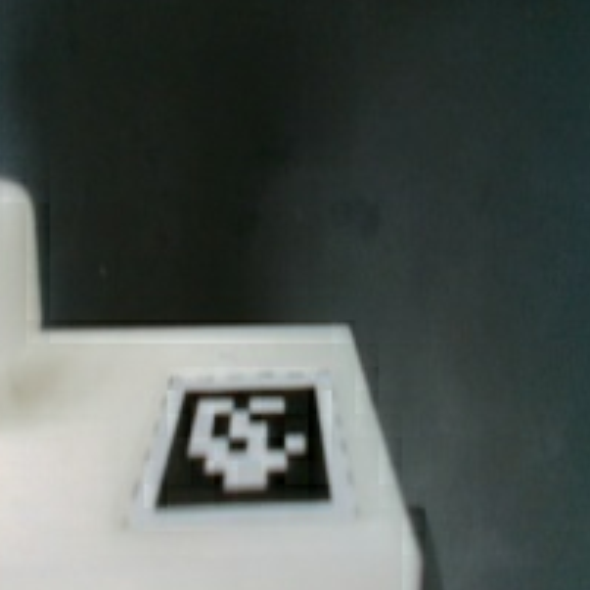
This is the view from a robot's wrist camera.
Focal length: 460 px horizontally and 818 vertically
> Is the spot at pixel <421, 306> nearer than 10 cm to the camera or not?
no
> distance from the spot at pixel <421, 306> to the spot at pixel <567, 553>?
approx. 7.4 cm
> Is the spot at pixel <567, 553> nearer to the camera than the spot at pixel <142, 227>, or the other way round?
the spot at pixel <142, 227>
